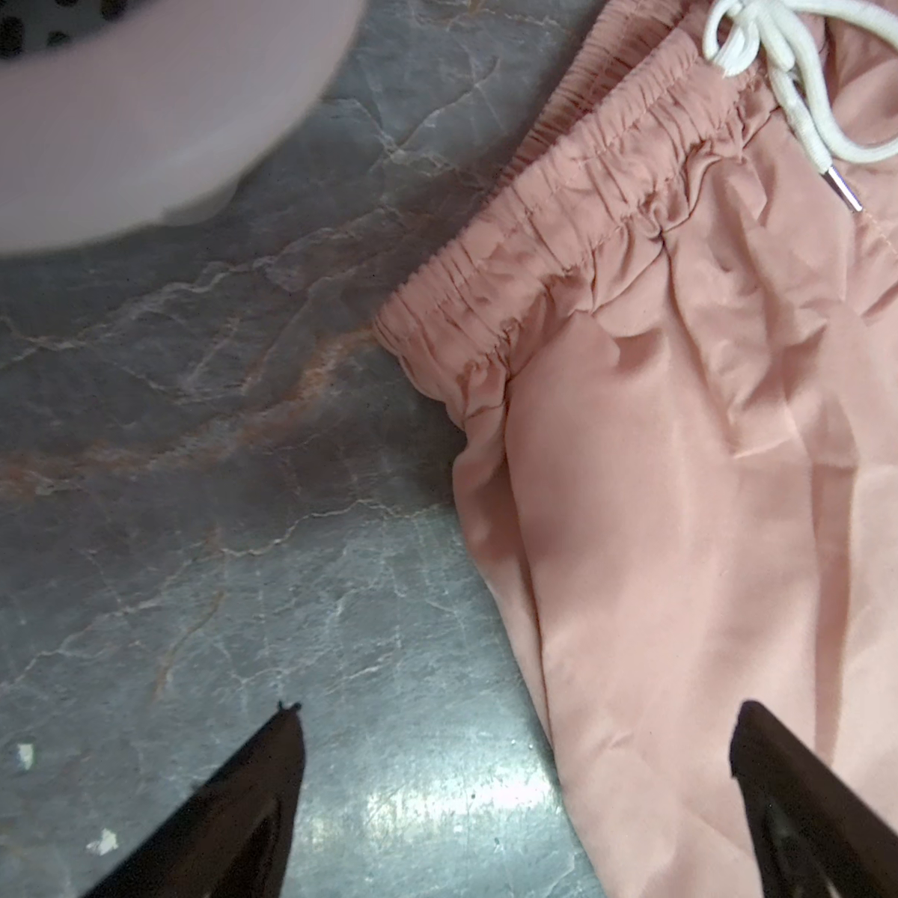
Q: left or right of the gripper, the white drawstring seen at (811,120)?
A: right
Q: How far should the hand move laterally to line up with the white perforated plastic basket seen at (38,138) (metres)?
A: 0.038 left
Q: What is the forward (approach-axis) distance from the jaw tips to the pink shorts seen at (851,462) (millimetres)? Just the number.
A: 78
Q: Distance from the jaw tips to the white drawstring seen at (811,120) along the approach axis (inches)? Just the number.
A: 5.0
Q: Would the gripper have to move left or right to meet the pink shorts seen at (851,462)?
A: right
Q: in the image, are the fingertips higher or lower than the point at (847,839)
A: higher
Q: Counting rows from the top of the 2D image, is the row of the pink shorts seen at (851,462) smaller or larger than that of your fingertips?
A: smaller
